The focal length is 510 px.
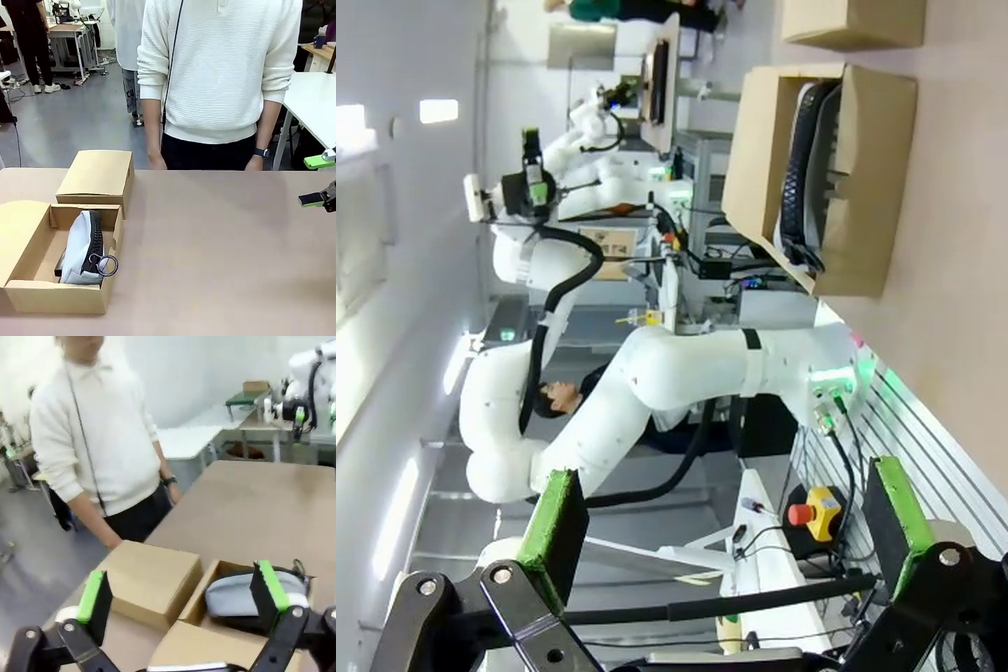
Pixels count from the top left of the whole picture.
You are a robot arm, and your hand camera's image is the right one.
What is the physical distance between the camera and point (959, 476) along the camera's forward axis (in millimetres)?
569

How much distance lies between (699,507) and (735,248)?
2340mm

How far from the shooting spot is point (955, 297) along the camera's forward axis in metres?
0.406

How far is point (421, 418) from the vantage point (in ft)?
12.479

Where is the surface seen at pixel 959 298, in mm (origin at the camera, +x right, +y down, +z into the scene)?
(252, -34, 399)

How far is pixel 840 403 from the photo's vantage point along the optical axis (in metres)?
0.825

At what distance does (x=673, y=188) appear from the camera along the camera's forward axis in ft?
7.816

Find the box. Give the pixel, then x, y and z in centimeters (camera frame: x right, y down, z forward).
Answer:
(876, 183), at (20.2, -15.3, 46.7)

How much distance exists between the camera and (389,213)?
3181 mm

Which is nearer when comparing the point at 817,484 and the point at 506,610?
the point at 506,610

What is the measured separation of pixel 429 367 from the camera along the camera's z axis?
4.047m

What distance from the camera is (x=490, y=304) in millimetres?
5625

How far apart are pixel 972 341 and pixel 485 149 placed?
5813 millimetres

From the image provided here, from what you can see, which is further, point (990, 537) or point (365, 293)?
point (365, 293)

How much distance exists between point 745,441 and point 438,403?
3085mm

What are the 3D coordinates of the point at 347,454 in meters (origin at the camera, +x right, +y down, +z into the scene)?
(-1.924, 0.685, 2.540)

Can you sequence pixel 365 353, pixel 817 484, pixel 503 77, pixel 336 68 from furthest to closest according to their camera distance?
pixel 503 77, pixel 365 353, pixel 336 68, pixel 817 484

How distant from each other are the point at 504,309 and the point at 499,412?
4.977 meters
